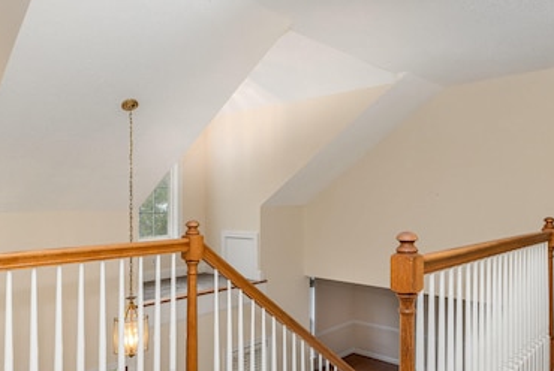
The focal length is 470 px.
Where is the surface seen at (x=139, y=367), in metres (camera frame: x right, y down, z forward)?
(-0.68, 0.91, 2.38)

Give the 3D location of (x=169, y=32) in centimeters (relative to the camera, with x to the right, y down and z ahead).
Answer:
(-73, -105, 334)

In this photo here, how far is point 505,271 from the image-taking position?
2.42 metres

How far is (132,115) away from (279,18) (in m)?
1.43

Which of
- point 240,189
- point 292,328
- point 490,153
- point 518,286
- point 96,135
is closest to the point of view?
point 518,286

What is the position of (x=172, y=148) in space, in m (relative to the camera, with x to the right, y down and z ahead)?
(-0.97, -0.34, 4.54)

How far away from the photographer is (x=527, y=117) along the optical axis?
15.9 feet

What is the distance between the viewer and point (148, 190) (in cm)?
495

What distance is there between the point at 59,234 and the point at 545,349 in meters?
4.18

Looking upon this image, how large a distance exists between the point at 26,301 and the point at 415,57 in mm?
4137

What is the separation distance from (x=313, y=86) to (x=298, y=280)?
113 inches

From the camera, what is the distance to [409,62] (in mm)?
4517

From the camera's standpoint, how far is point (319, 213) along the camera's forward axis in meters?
6.75

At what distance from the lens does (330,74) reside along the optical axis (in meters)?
5.07

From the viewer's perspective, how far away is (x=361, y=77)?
4976mm

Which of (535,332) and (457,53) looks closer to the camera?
(535,332)

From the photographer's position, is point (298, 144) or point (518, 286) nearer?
point (518, 286)

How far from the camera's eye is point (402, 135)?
5.86 m

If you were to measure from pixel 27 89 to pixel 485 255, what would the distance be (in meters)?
3.03

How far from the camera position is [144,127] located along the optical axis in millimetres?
4159

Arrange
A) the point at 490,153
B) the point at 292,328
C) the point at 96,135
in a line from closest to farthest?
the point at 292,328, the point at 96,135, the point at 490,153

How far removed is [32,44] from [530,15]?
11.2 ft

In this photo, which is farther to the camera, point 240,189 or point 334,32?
point 240,189
